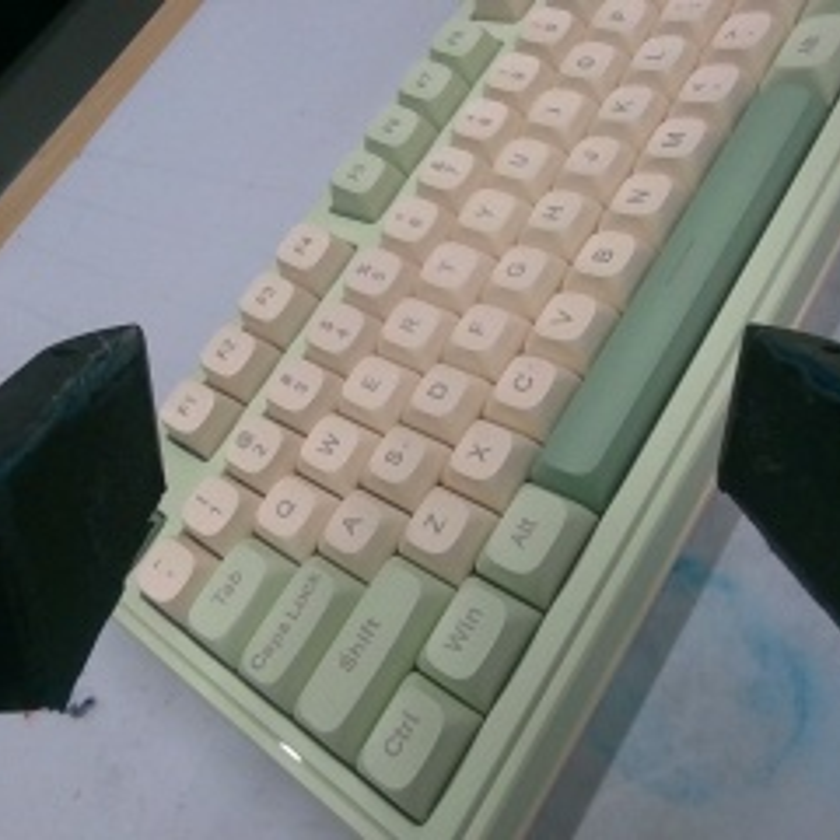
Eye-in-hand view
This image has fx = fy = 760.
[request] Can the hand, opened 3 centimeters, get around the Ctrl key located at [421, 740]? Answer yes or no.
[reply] Yes.
